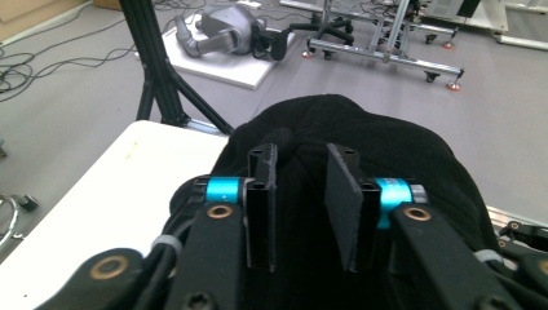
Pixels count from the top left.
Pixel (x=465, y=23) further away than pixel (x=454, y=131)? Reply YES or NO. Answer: YES
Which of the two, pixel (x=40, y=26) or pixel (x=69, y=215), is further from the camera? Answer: Pixel (x=40, y=26)
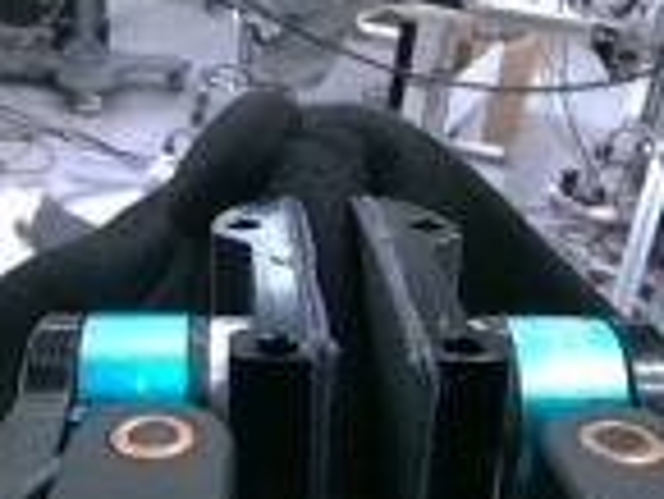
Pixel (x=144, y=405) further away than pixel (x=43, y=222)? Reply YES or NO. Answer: NO
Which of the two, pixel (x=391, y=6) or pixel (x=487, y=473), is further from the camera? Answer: Pixel (x=391, y=6)
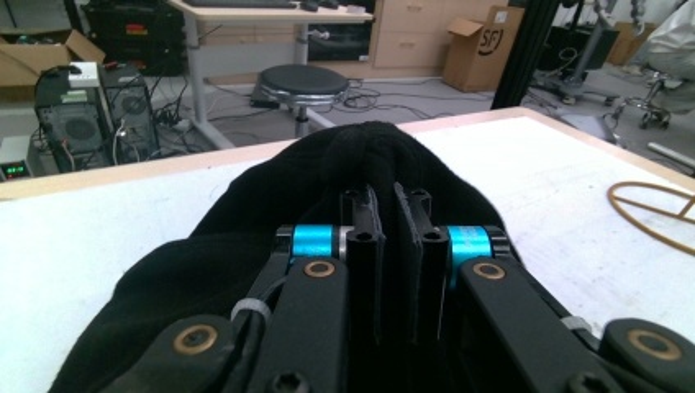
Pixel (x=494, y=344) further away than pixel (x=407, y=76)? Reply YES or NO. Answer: NO
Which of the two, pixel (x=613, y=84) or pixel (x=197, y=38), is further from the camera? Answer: Pixel (x=613, y=84)
